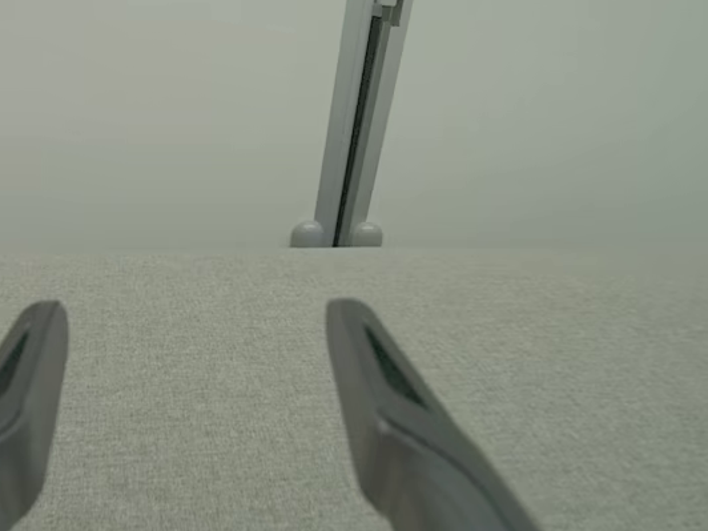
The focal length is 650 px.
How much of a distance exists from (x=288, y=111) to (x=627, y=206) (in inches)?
18.67

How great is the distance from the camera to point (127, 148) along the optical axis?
2.286 feet

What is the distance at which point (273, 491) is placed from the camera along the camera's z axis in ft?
0.819

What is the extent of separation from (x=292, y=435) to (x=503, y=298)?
195mm

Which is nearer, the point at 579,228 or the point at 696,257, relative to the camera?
the point at 696,257

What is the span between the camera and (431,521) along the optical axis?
72 mm

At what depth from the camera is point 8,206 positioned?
2.244 ft

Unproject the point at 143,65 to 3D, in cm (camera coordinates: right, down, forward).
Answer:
(-21.8, -21.1, 66.0)

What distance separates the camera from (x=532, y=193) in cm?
88.2

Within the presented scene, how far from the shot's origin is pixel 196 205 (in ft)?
2.478

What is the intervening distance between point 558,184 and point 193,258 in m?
0.588

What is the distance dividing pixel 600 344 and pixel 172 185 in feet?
1.642

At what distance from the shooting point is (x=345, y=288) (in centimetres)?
41.3

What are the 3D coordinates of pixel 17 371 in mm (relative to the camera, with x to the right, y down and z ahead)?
(-45, 14, 81)

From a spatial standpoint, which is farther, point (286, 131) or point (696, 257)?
point (286, 131)

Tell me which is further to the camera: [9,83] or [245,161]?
[245,161]

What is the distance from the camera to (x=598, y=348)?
1.265 feet

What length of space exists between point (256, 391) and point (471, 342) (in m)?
0.127

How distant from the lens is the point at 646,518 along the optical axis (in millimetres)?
276

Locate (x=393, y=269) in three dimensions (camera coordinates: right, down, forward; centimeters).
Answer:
(2.5, 0.3, 45.1)

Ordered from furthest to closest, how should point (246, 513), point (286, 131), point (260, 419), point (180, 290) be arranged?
point (286, 131), point (180, 290), point (260, 419), point (246, 513)

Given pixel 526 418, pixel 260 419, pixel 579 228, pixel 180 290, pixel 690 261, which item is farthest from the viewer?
pixel 579 228

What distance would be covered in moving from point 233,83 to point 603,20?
416 millimetres
